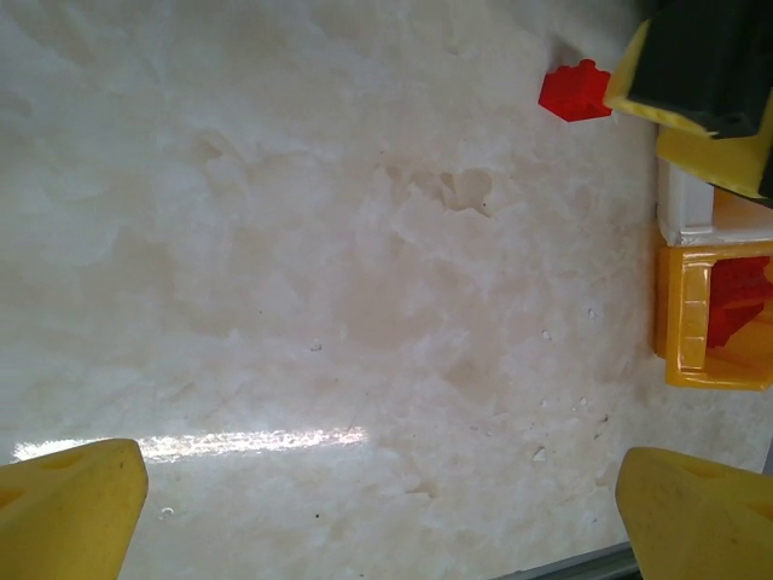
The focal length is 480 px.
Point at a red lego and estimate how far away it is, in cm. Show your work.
Position in the image: (573, 90)
Opposite edges: (574, 67), (574, 120)
Size in pixels = 120 - 67 = 53 px
True size ~ 3.4 cm
Distance from the camera = focal length * true size / size in pixels = 480 * 3.4 / 53 = 30.8 cm
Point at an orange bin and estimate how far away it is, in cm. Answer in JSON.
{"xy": [742, 363], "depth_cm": 39.4}
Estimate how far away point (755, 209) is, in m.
0.369
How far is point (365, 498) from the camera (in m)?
0.287
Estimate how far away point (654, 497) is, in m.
0.083
